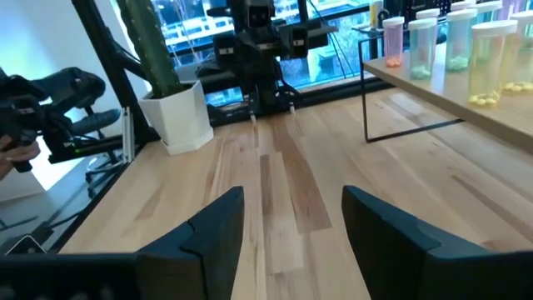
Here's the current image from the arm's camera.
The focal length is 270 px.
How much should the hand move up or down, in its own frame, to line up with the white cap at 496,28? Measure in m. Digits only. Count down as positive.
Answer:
-0.070
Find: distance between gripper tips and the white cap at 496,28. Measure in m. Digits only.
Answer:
0.202
